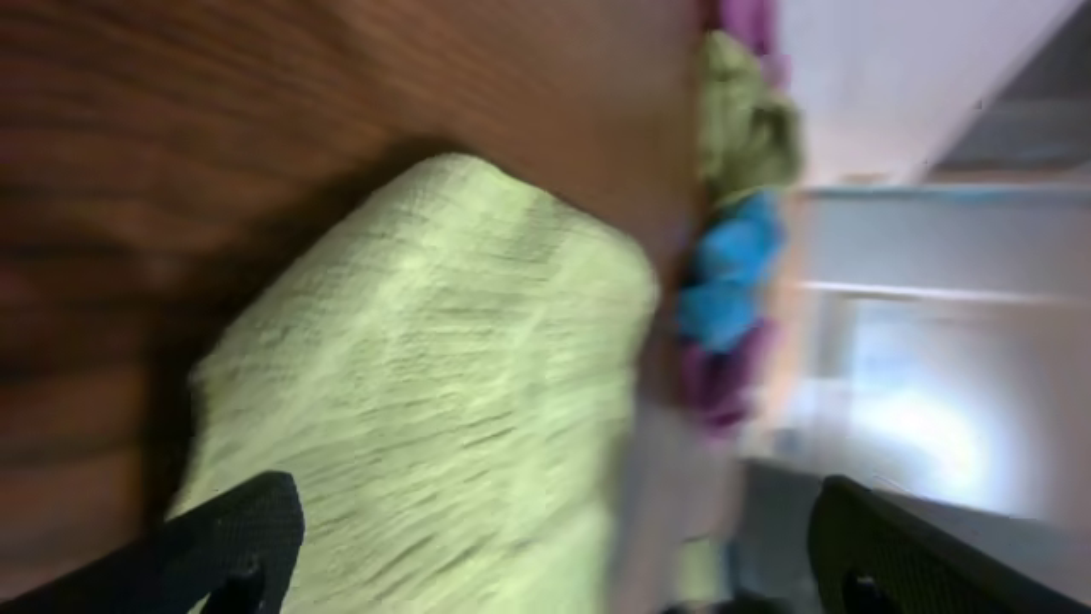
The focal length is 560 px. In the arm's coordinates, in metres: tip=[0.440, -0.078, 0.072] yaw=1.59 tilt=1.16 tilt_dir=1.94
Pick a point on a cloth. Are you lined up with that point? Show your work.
Cloth: at (427, 357)
Where the gripper would land, going straight down: (257, 435)
Offset right in the image ≈ 0.069 m
Offset up in the image ≈ 0.004 m
Image right, in the arm's axes = (cos(yaw), sin(yaw)) = (cos(1.59), sin(1.59)) = (-0.019, 1.000)
Image up, in the arm's axes = (-sin(yaw), cos(yaw)) = (-1.000, -0.019)
Move = offset right × image right + offset up × image up = 0.069 × (-0.019, 1.000) + 0.004 × (-1.000, -0.019) = (-0.005, 0.069) m
Target = tip + move = (0.440, -0.078) + (-0.005, 0.069) = (0.435, -0.009) m
Distance to move = √((-0.005)² + 0.069²) = 0.069 m
Lined up (within 0.02 m)? 0.069 ≥ 0.02, so no
